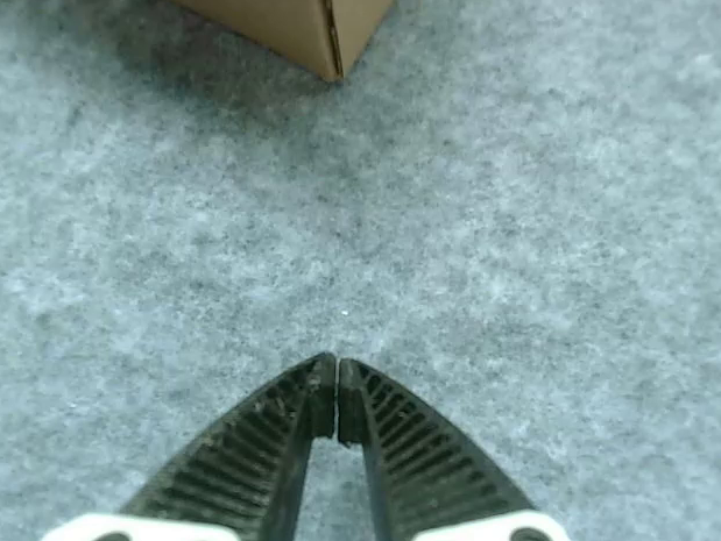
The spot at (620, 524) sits 130 millimetres from the camera.
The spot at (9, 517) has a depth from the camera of 141 millimetres.
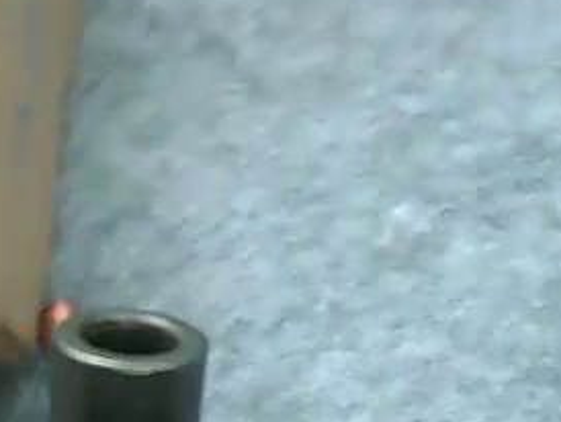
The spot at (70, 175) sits 224 millimetres from the camera.
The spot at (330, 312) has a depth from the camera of 202 millimetres.
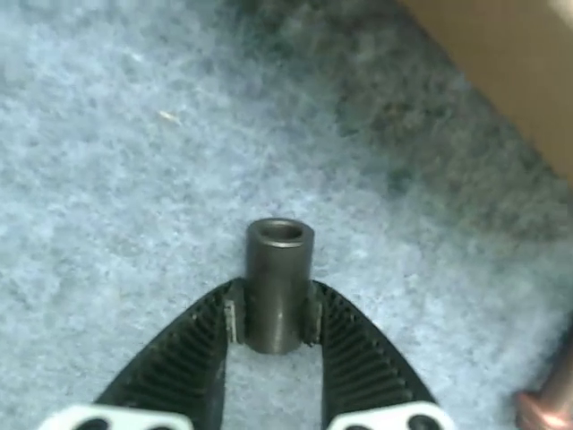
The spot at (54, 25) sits 98 millimetres from the camera.
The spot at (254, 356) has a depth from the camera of 130 millimetres.
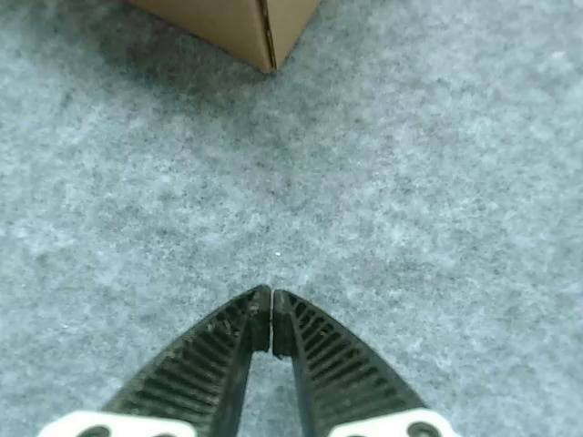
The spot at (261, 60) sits 150 millimetres from the camera.
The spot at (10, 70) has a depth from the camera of 163 millimetres.
